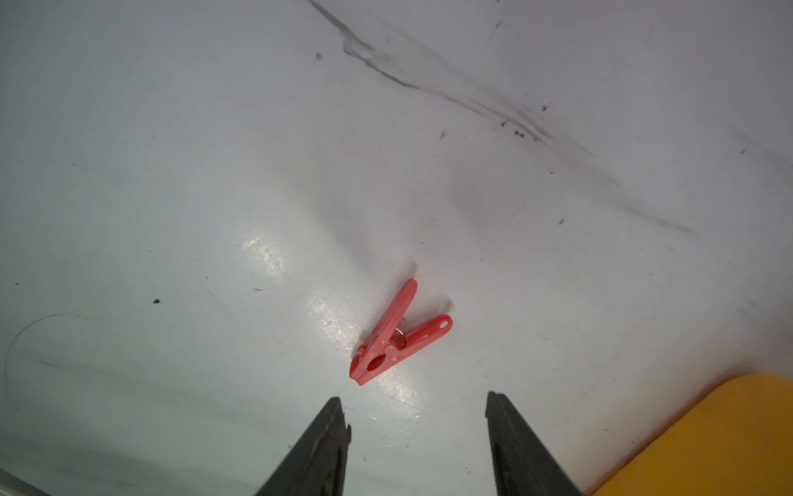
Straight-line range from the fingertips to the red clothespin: 4.8 cm.
